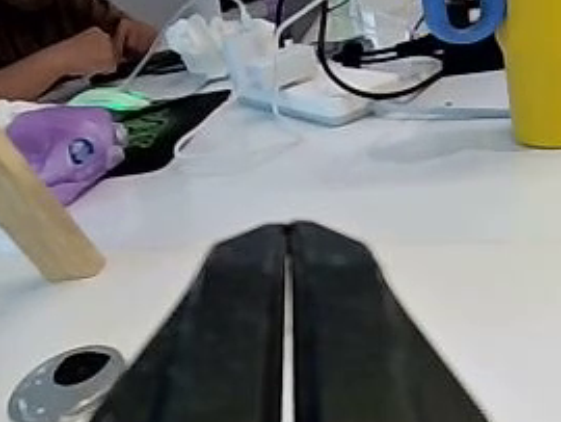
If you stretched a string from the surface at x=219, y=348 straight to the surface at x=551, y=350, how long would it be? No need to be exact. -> 9 inches
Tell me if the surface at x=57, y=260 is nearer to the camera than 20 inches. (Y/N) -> Y
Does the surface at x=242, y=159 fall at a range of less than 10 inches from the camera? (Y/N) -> N
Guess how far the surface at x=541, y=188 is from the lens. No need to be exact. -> 16 inches
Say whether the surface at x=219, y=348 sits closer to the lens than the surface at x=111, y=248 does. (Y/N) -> Y
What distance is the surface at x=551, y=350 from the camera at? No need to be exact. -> 11 inches
